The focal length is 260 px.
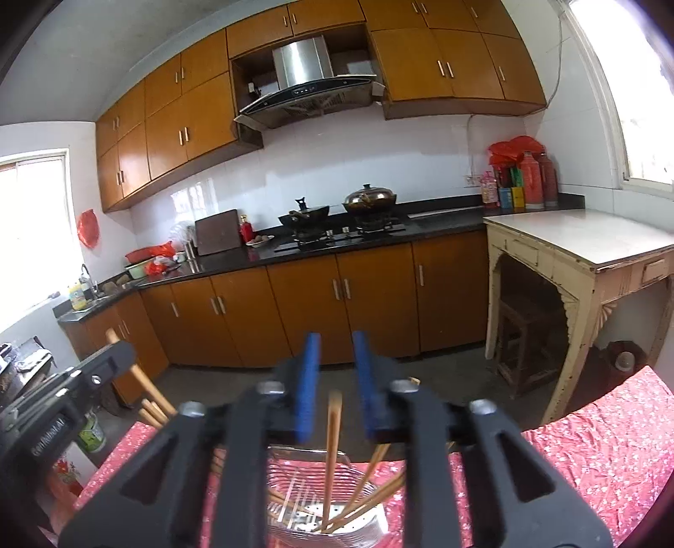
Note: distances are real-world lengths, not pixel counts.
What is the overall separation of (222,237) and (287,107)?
106.1 centimetres

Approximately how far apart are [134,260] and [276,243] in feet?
4.494

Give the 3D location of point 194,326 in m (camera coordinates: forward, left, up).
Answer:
(1.532, 0.947, -0.344)

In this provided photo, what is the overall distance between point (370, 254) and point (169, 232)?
1830mm

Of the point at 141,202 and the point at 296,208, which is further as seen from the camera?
the point at 141,202

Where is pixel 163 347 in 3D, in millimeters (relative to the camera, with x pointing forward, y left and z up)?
(1672, 1376, -576)

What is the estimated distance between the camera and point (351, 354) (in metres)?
1.455

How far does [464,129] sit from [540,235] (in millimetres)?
1235

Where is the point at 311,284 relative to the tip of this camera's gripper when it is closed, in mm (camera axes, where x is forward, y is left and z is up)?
(1201, 127, -10)

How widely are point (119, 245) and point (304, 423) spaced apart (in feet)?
8.958

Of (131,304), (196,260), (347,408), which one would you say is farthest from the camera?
(196,260)

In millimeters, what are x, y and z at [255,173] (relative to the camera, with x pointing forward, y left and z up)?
(1734, 593, 745)

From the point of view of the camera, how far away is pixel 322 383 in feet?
4.581

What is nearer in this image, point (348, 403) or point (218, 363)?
point (348, 403)

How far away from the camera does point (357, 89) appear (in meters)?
1.177

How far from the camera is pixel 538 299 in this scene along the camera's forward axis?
0.909 meters

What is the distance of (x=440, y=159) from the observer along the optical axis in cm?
154.8

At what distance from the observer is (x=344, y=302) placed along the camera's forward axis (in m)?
1.344

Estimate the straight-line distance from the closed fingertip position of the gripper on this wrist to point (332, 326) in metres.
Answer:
1.295

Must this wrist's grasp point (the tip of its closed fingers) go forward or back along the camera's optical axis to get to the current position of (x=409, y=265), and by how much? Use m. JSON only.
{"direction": "forward", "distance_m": 1.109}

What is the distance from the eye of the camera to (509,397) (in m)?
0.931

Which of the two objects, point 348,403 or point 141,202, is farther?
point 141,202

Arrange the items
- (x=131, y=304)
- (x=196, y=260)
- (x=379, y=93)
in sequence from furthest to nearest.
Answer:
(x=196, y=260) → (x=131, y=304) → (x=379, y=93)

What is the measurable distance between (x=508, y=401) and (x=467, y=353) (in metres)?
0.451

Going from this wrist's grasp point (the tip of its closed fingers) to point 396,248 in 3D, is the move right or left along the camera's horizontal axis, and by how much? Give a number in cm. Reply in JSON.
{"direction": "right", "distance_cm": 29.0}

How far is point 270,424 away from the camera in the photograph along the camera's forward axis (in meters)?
0.062

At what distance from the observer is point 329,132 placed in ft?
5.210
